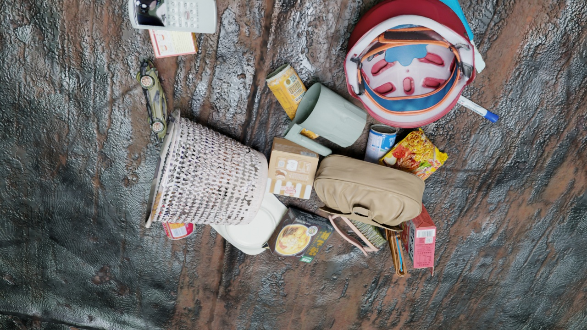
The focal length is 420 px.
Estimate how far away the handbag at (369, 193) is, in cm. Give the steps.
Opposite edges: (314, 179), (422, 206)
Physical size ≈ 21.4 cm
Size in the image = √((422 - 314)² + (206 - 179)²) = 111 px
Distance = focal length · physical size / size in the image = 420 · 21.4 / 111 = 81.0 cm
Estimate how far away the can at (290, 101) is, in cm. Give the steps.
Opposite edges: (274, 70), (318, 136)
Physical size ≈ 15.3 cm
Size in the image = √((318 - 274)² + (136 - 70)²) = 79 px
Distance = focal length · physical size / size in the image = 420 · 15.3 / 79 = 81.3 cm
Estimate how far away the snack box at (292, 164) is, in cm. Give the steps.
Opposite edges: (293, 142), (283, 195)
Physical size ≈ 11.1 cm
Size in the image = √((293 - 283)² + (195 - 142)²) = 54 px
Distance = focal length · physical size / size in the image = 420 · 11.1 / 54 = 86.3 cm
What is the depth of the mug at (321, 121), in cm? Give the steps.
Opposite edges: (298, 105), (360, 136)
Physical size ≈ 12.6 cm
Size in the image = √((360 - 298)² + (136 - 105)²) = 69 px
Distance = focal length · physical size / size in the image = 420 · 12.6 / 69 = 76.7 cm
